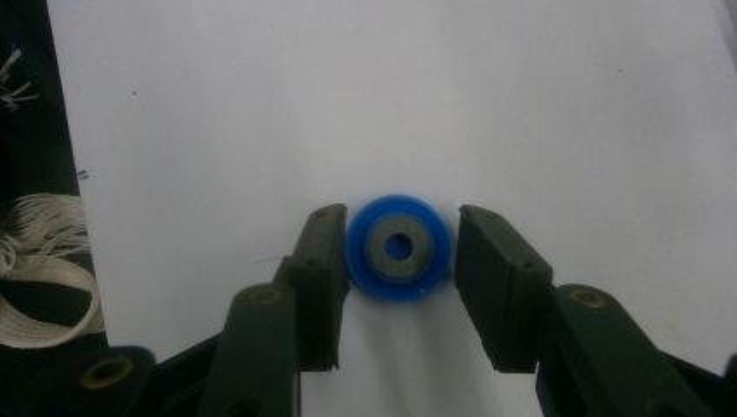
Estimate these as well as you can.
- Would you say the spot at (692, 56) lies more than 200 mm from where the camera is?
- No.
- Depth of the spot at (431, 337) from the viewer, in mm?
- 110 mm.
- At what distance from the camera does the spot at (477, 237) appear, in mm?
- 80 mm.
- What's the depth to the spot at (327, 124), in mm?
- 116 mm.
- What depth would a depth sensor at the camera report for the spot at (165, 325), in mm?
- 110 mm.
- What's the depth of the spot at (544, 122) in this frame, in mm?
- 116 mm.
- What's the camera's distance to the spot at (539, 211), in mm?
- 113 mm.
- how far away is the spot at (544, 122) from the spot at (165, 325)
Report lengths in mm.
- 129 mm.
